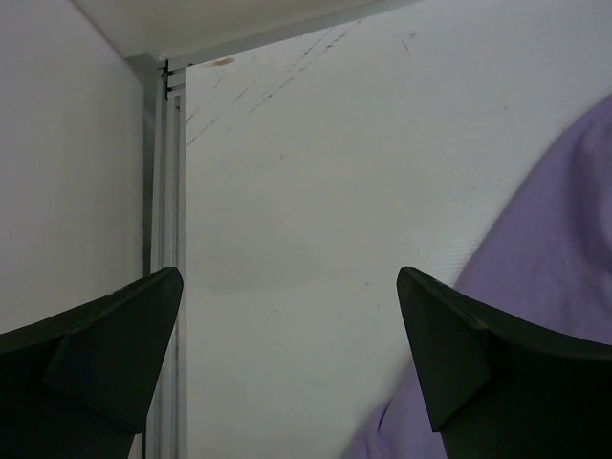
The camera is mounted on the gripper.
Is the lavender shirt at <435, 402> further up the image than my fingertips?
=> no
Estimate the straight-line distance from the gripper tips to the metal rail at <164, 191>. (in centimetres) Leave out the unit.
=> 37.0
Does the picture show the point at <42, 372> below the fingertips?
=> yes
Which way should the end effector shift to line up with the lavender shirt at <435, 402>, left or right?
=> right
